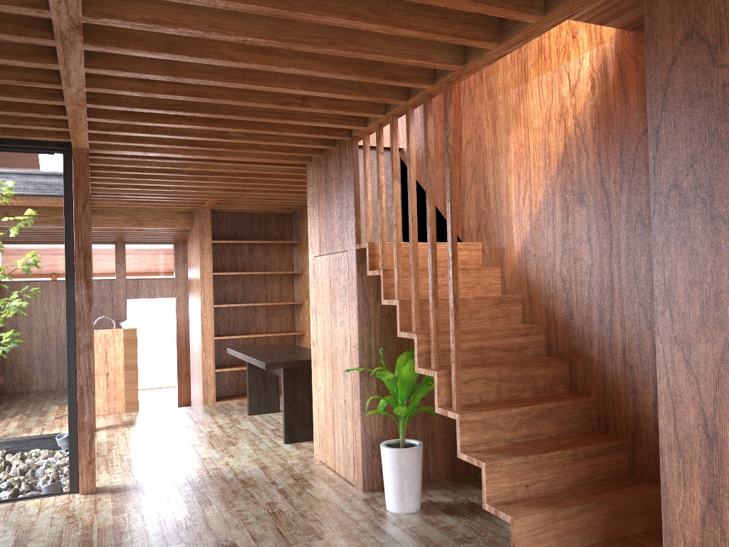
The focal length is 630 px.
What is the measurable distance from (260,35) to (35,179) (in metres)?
4.45

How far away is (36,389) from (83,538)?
6.30m

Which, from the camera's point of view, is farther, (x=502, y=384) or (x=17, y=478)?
(x=17, y=478)

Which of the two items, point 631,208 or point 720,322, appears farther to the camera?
point 631,208

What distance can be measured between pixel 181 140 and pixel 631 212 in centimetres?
286

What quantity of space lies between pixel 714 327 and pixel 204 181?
467 centimetres

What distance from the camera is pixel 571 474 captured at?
294 cm

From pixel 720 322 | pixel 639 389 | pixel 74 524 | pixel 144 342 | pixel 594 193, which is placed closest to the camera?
pixel 720 322

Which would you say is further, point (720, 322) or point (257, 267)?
point (257, 267)

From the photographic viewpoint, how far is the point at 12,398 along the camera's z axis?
8247mm

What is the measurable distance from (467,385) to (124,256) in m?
7.50

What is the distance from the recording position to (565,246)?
3.47 meters

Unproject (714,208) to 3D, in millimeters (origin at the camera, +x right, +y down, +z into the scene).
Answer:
(921, -186, 1711)

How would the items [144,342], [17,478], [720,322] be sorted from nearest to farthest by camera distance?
[720,322]
[17,478]
[144,342]

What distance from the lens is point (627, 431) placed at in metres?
3.09

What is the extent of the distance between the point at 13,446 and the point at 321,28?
5189 millimetres

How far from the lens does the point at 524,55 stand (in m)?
3.77

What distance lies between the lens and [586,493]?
285 cm

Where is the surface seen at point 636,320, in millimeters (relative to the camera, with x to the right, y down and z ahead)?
(1255, 209, 3024)

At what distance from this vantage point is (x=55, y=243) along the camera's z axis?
9.02 meters

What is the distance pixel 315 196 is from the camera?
188 inches

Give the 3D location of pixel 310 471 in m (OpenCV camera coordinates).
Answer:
(-0.46, 1.40, 4.55)

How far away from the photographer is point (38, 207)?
7090mm
